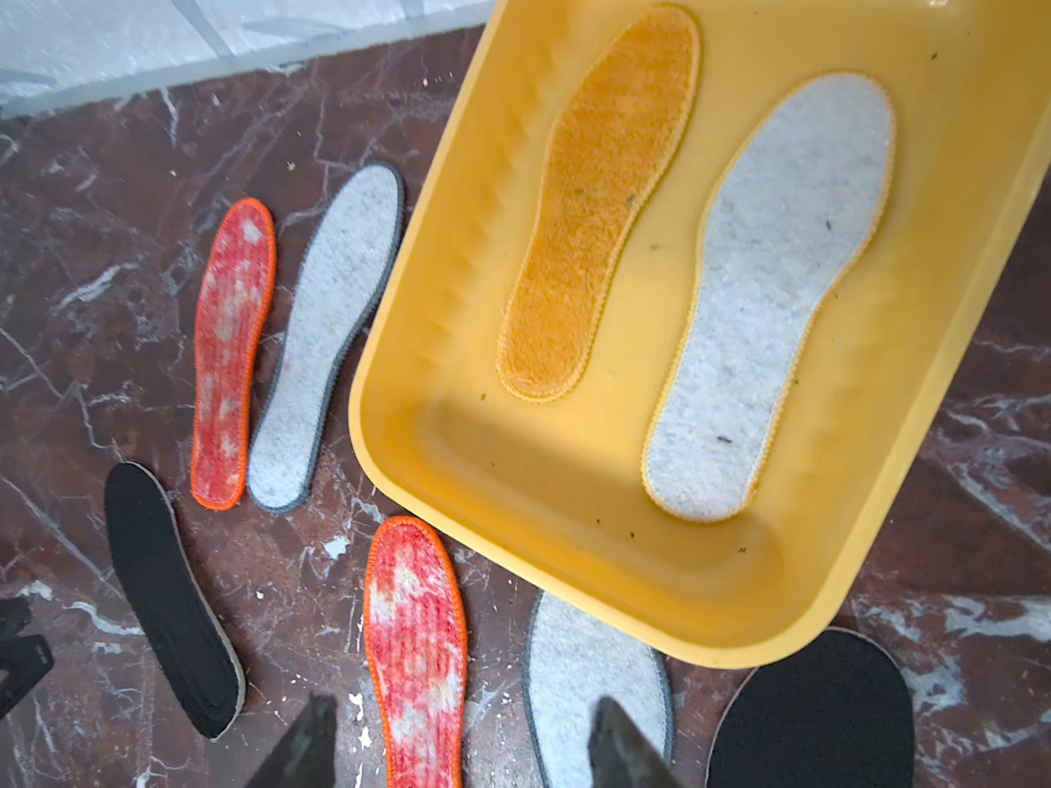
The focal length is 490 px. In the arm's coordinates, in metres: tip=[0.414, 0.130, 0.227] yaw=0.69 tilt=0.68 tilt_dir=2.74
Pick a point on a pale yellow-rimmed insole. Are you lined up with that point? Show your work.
Pale yellow-rimmed insole: pixel (771, 294)
Where the gripper would land if it went straight down: (568, 596)
Offset right in the picture ≈ 0.103 m
Offset up in the picture ≈ 0.146 m
Picture right, in the arm's axes = (cos(yaw), sin(yaw)) = (cos(0.69), sin(0.69)) = (0.771, 0.637)
Picture up, in the arm's axes = (-sin(yaw), cos(yaw)) = (-0.637, 0.771)
Move = offset right × picture right + offset up × picture up = 0.103 × (0.771, 0.637) + 0.146 × (-0.637, 0.771) = (-0.014, 0.178) m
Target = tip + move = (0.414, 0.130) + (-0.014, 0.178) = (0.400, 0.308) m
Length of the move = √((-0.014)² + 0.178²) = 0.179 m
Lined up (within 0.02 m)? 0.179 ≥ 0.02, so no
